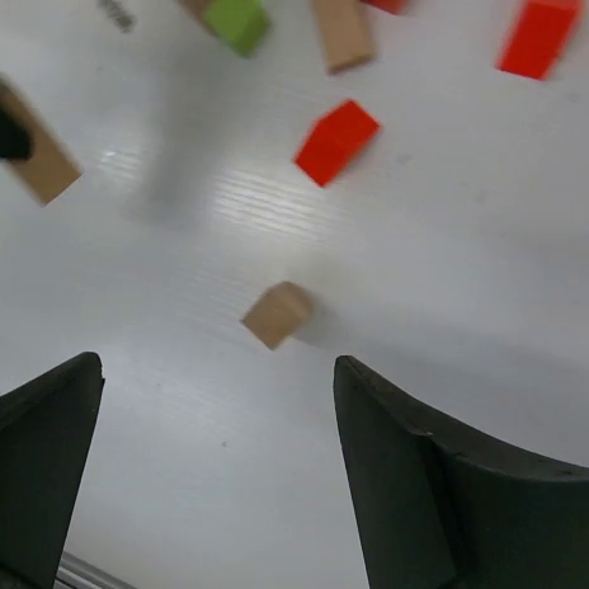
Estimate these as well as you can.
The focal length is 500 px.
Zoomed in at the top of this image and scrolling down, which of the tan block seen at (x=283, y=310) or the red block seen at (x=546, y=22) comes into view first? Answer: The red block.
If the image is read out row by row starting from the top, is the red block seen at (x=546, y=22) reached before the tan block seen at (x=283, y=310)? Answer: Yes.
In a horizontally mirrored copy of this shot, the lime green block seen at (x=239, y=22) sits on which side of the red block seen at (x=546, y=22), right or left? Answer: Right.
